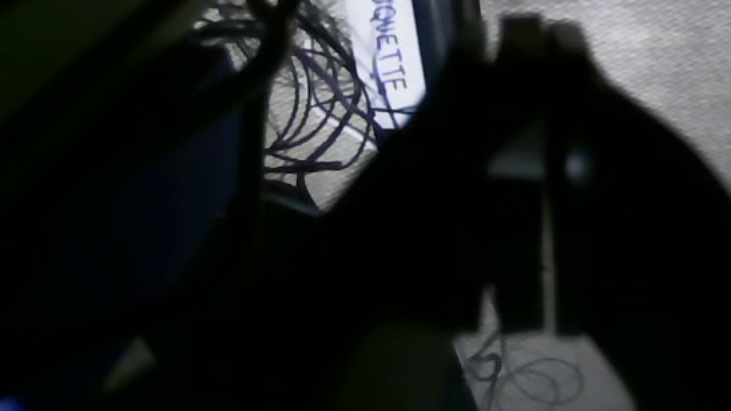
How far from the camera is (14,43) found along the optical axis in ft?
0.639

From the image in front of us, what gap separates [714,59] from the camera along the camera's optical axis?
664mm

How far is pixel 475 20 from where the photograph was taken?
0.678 meters

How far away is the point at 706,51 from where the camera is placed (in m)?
0.662

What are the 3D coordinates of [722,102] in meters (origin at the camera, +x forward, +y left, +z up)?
(0.690, -0.364, 0.104)

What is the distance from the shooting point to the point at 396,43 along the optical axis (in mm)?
670

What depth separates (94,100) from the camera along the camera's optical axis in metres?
0.212

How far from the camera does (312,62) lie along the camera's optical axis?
0.711m

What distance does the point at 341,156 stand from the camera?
0.775 metres

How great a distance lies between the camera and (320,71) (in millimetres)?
715
